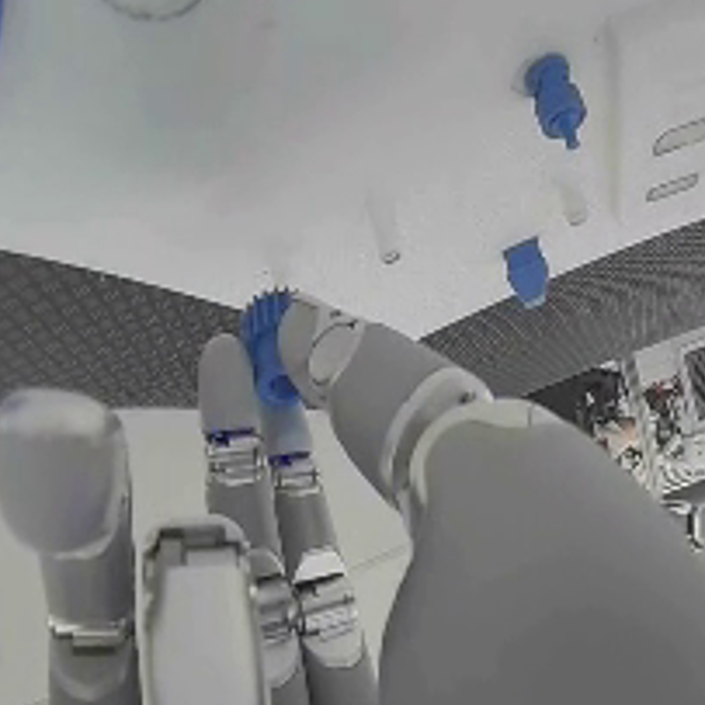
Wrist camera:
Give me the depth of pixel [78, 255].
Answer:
Pixel [78, 255] sits about 14.7 cm away.
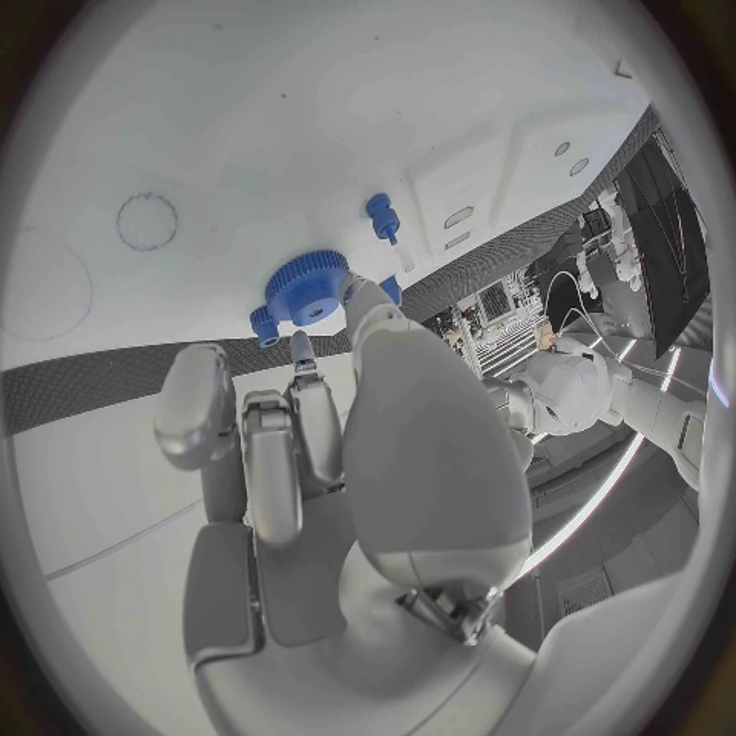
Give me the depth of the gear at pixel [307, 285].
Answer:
The gear at pixel [307, 285] sits about 11.8 cm away.
